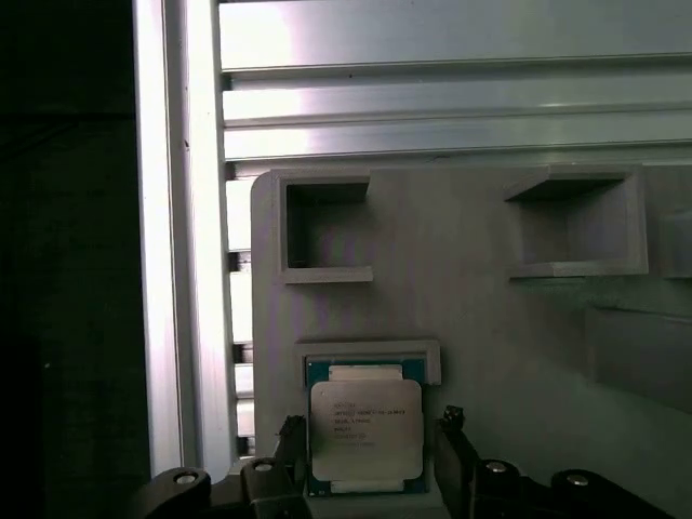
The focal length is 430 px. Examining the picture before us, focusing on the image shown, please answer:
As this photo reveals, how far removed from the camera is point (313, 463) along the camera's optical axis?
0.537 feet

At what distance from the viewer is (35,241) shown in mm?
1014

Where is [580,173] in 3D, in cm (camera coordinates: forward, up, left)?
(14.6, 3.2, -8.1)

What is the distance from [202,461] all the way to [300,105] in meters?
0.162

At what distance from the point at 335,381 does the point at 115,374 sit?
1021 millimetres

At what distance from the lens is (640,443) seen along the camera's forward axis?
0.182m

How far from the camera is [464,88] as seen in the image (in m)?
0.191

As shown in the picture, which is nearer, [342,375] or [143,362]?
[342,375]

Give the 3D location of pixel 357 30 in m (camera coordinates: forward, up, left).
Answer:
(0.191, 0.105, -0.006)

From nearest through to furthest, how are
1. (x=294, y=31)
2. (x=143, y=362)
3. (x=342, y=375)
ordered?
1. (x=342, y=375)
2. (x=294, y=31)
3. (x=143, y=362)

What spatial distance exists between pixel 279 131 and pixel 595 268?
0.136m

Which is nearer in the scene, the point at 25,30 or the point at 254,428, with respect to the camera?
the point at 254,428

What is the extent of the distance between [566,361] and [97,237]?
3.554ft

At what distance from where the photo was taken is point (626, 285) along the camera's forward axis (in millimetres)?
184

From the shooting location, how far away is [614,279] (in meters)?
0.184

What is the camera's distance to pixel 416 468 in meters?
0.164

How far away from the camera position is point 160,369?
0.185 metres
